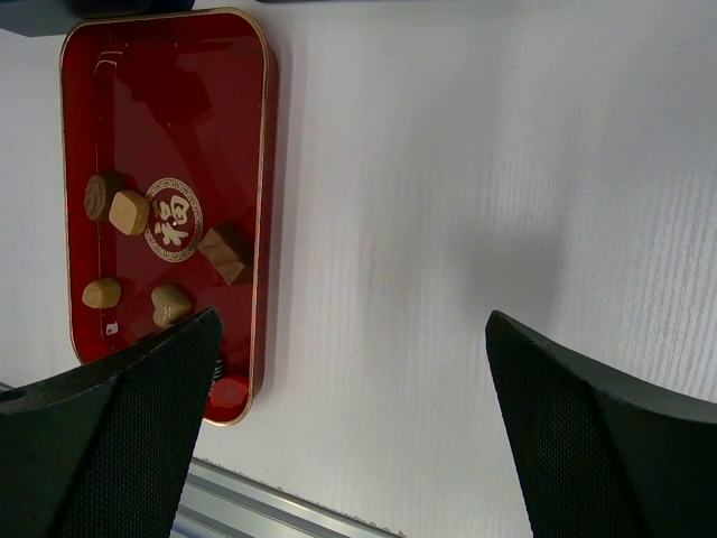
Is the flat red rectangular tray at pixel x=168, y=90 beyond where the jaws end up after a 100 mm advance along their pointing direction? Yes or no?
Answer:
yes
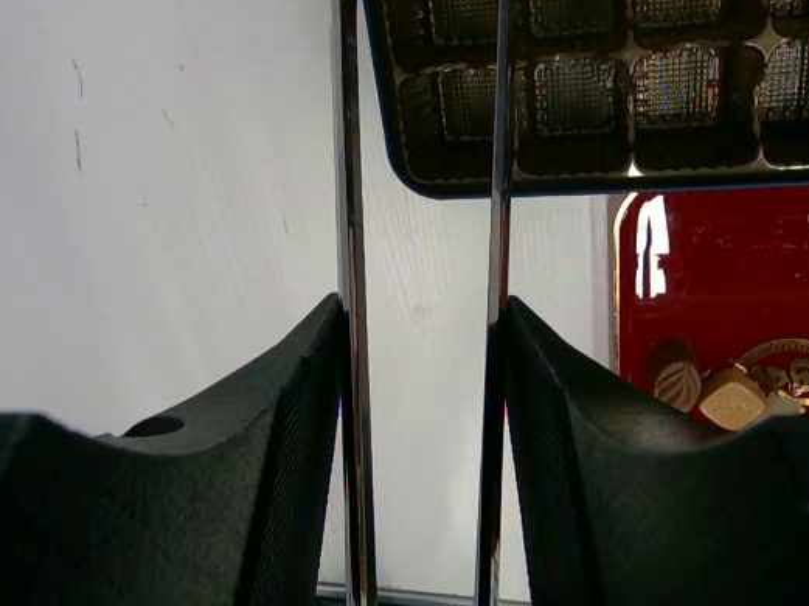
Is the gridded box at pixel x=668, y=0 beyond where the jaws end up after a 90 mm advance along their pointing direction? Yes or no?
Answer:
yes
